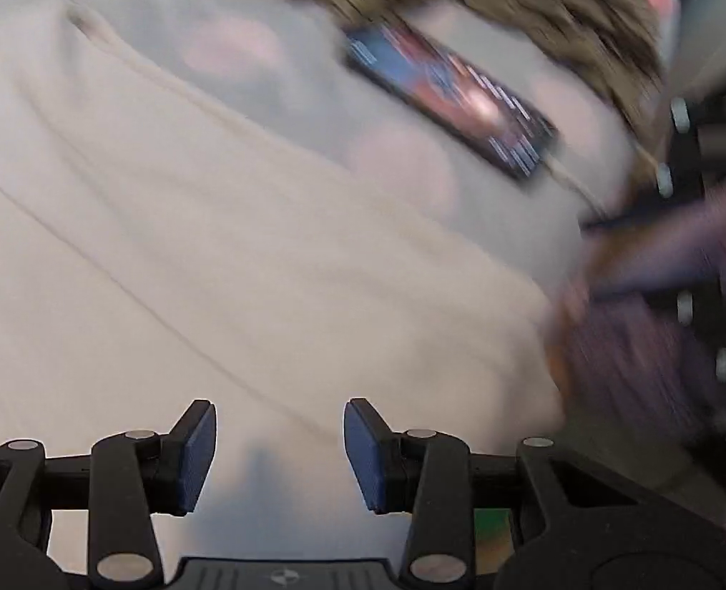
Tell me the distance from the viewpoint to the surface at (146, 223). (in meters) 0.255 meters
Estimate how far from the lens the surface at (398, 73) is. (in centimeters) 34.0 centimeters
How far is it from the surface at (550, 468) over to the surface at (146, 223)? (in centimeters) 22.9 centimeters
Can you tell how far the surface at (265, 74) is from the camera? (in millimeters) 325 millimeters
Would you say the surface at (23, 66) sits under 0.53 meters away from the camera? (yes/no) yes
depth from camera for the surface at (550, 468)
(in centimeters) 9.0 centimeters
